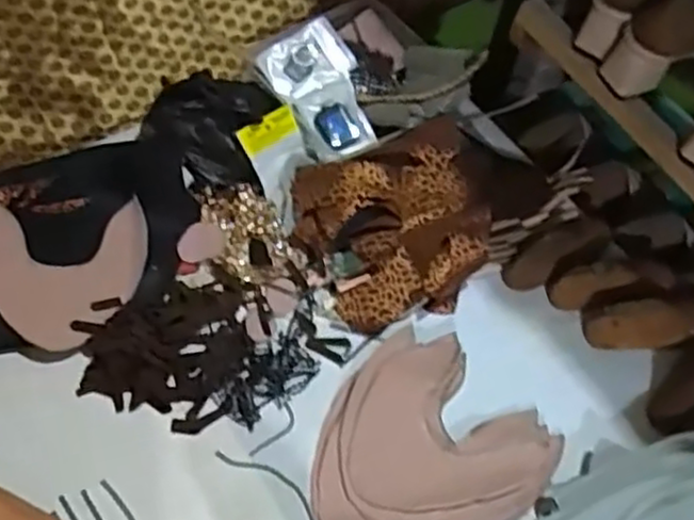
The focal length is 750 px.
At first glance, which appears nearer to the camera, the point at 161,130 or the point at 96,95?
the point at 161,130

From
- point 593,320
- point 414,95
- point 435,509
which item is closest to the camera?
point 435,509

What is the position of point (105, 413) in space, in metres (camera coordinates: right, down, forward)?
(-0.224, 0.143, 0.689)

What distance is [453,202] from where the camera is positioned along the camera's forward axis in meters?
0.763

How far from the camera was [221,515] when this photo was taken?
64.6 cm

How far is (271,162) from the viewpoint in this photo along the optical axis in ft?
2.590

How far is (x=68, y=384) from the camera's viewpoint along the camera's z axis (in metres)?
0.700

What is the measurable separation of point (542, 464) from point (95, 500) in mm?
398

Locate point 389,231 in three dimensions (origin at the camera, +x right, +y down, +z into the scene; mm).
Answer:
(42, -28, 742)

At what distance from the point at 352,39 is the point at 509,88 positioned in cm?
28.4

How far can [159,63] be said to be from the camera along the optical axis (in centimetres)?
93.7

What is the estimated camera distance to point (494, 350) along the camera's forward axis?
758 mm

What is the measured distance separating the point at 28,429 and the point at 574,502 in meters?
0.488

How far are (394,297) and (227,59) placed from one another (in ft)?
1.431

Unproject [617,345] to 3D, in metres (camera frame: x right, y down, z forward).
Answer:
(0.272, 0.086, 0.757)

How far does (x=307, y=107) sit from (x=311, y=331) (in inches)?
10.41

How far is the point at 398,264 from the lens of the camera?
0.734m

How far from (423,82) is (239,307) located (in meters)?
0.344

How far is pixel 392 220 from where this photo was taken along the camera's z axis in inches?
29.35

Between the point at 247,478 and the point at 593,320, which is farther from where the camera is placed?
the point at 593,320

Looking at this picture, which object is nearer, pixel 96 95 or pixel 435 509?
pixel 435 509

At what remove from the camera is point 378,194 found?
2.509ft

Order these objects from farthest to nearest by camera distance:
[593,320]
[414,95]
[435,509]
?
[414,95], [593,320], [435,509]
